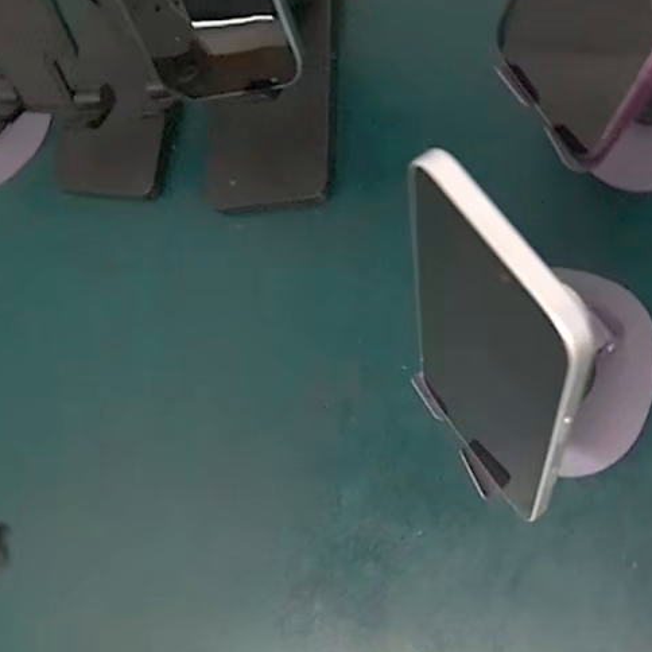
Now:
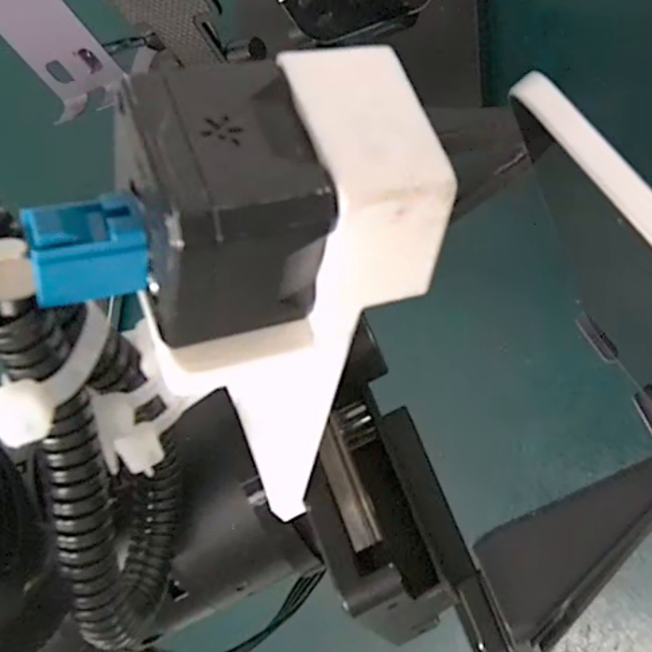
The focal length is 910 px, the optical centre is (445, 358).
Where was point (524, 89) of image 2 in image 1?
[427, 161]
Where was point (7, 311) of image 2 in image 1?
moved
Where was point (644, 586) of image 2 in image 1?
[451, 630]
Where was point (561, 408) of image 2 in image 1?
[381, 464]
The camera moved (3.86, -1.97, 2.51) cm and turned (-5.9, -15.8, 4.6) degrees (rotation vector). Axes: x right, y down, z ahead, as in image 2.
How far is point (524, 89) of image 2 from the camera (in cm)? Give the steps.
Match in image 1: (427, 161)
Lens distortion: small, but non-square pixels can throw off triangulation
Depth by eye ~ 20.2 cm
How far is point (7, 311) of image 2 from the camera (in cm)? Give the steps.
Match in image 1: it moved, so can't triangulate
Depth by eye ~ 13.7 cm
